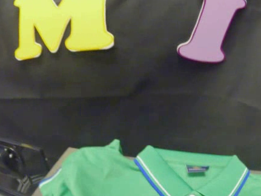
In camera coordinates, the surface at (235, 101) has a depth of 0.51 metres.
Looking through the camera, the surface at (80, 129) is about 0.67 metres away.
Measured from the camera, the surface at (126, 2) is 0.49 metres away.
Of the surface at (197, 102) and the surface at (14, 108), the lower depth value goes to the surface at (197, 102).
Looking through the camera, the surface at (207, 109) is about 0.54 metres away.
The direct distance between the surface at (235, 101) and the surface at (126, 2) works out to 0.45 metres.
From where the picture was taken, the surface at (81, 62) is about 0.59 metres away.
